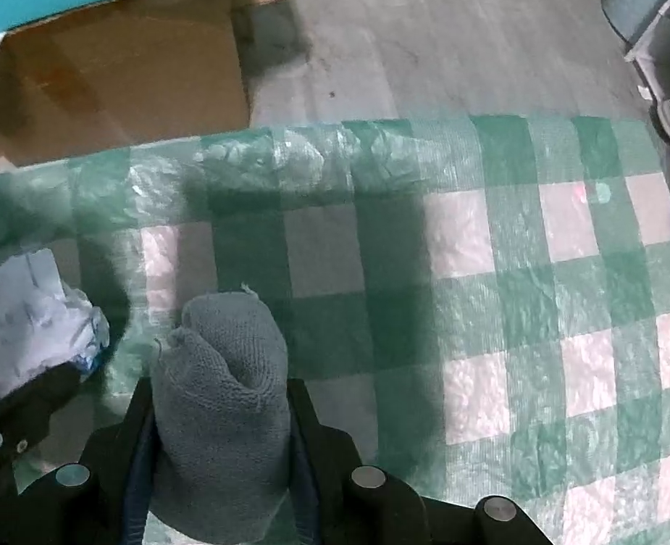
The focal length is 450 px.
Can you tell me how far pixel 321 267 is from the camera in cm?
18.2

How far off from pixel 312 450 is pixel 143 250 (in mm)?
122

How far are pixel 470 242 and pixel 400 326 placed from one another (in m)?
0.047

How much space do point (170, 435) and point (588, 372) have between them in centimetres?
18.4

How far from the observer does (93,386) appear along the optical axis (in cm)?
16.5

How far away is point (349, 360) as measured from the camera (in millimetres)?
179

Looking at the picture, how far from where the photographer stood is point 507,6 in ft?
2.422

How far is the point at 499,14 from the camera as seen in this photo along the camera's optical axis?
727 mm

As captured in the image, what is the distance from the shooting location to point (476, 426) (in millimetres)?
179

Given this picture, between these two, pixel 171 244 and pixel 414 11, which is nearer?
pixel 171 244

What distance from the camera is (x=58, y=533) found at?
0.051m

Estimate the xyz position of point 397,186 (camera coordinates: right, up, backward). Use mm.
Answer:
(27, 35, -184)

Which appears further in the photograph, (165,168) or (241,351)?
(165,168)

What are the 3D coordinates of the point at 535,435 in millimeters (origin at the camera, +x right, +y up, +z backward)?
(94, -70, -178)

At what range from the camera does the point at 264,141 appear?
175 millimetres

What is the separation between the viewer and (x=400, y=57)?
2.177ft

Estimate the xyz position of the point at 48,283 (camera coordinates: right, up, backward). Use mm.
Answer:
(-94, -3, -126)

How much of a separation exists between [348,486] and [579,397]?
154 mm

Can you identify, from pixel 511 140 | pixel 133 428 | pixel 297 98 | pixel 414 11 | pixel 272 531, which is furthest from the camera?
pixel 414 11

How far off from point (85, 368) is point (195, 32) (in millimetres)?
354

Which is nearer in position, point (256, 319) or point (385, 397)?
point (256, 319)

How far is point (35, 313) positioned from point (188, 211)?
0.244ft

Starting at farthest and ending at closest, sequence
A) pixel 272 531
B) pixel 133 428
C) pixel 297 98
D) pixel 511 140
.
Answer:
pixel 297 98 > pixel 511 140 > pixel 272 531 > pixel 133 428
